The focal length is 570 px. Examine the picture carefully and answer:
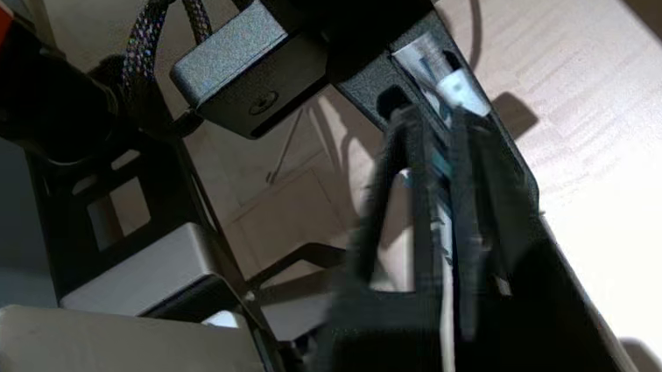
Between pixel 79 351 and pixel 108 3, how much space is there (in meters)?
1.582

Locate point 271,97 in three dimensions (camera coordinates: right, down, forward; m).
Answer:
(-0.019, -0.030, 0.189)

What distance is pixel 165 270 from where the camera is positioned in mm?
495

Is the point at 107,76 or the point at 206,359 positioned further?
the point at 107,76

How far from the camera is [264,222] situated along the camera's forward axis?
125.6cm

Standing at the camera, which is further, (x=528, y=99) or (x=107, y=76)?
(x=107, y=76)

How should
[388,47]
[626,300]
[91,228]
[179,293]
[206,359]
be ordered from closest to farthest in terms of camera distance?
1. [388,47]
2. [626,300]
3. [206,359]
4. [179,293]
5. [91,228]

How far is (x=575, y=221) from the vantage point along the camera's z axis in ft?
0.960

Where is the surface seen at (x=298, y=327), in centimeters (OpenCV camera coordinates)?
(-4.6, 21.3, 89.1)

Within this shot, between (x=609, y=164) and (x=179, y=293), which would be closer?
(x=609, y=164)

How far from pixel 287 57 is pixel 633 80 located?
22.3 centimetres

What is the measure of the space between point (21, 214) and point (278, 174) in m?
0.494

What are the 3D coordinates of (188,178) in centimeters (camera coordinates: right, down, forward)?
(-12.8, -0.9, 53.9)

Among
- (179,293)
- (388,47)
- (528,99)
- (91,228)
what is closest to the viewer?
(388,47)

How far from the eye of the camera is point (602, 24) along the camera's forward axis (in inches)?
12.39

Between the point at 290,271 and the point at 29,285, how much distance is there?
51.2 cm

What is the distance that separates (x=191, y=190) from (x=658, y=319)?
1.279ft

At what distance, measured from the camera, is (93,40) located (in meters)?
1.650

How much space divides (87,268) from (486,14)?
40.2cm

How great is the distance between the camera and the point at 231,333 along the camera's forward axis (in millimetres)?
447

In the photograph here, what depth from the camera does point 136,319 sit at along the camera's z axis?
345 mm

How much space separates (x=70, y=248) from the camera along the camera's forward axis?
0.544 metres

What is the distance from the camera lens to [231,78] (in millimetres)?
169
